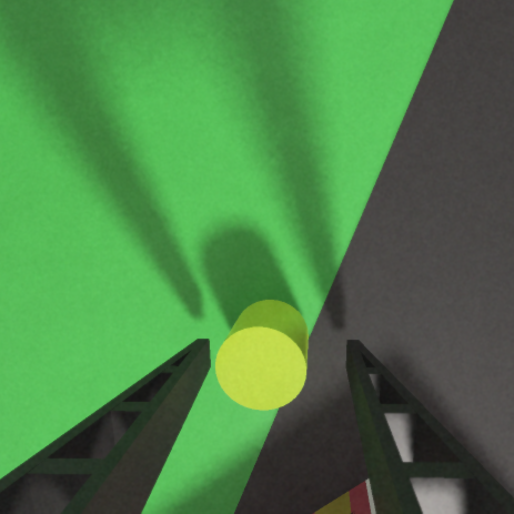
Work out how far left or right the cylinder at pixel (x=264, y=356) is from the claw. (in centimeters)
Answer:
0.3 cm left
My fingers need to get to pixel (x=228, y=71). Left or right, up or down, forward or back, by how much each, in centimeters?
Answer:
1.8 cm left, 10.4 cm up, 1.1 cm forward
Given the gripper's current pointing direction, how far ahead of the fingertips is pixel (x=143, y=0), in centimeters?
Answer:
1.3 cm
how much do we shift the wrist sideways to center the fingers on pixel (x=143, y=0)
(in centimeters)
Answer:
4.6 cm left
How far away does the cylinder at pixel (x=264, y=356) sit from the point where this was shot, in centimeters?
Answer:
10.2 cm
